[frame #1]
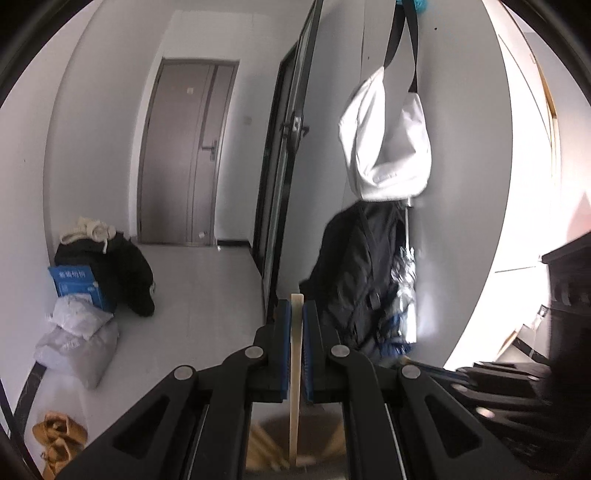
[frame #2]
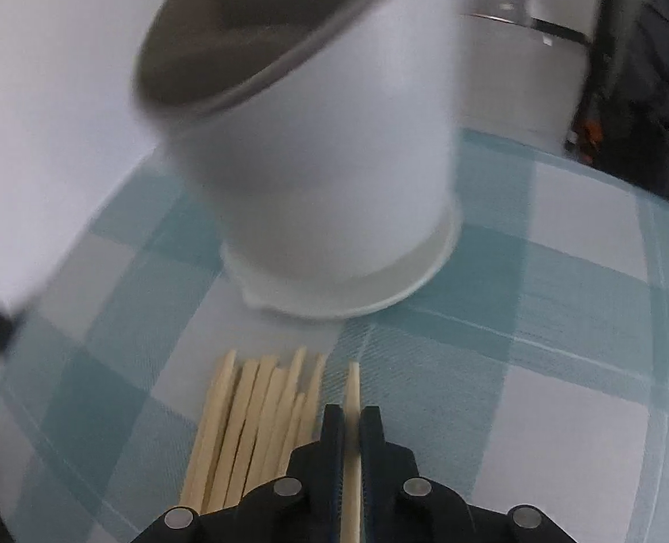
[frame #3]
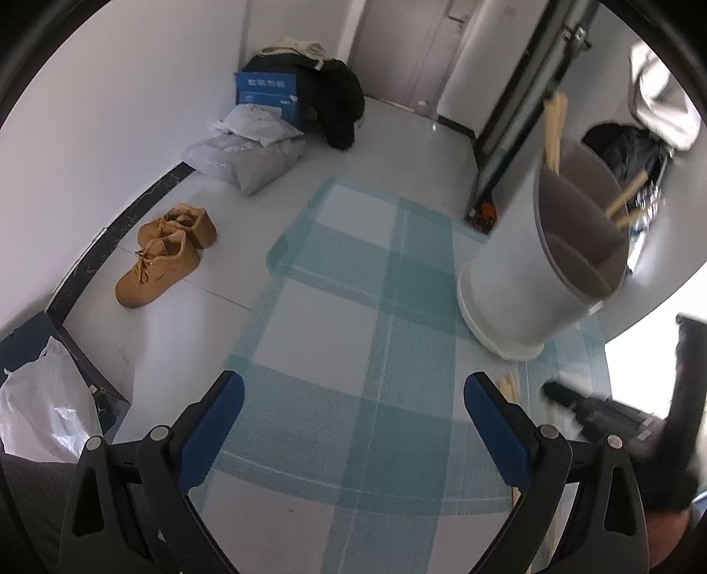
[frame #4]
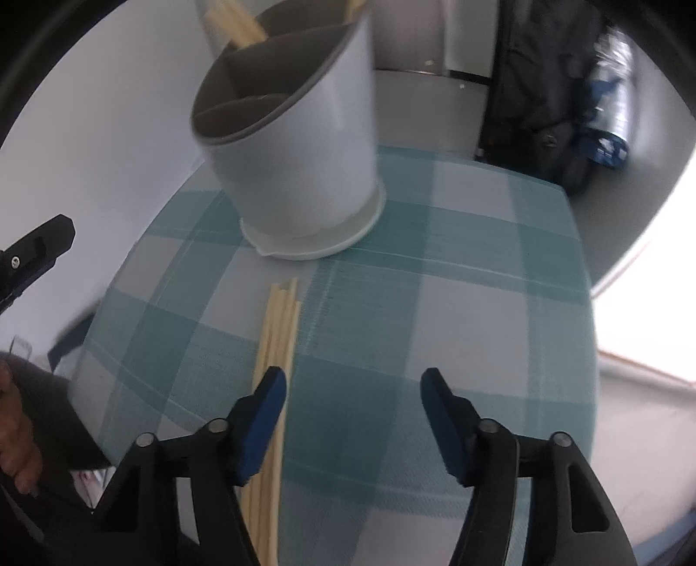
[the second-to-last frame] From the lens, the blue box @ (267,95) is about 85.3 centimetres away.
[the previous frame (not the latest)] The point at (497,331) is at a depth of 19.8 centimetres.
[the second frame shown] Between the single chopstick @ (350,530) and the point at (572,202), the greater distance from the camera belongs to the point at (572,202).
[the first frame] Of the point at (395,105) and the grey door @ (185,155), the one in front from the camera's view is the point at (395,105).
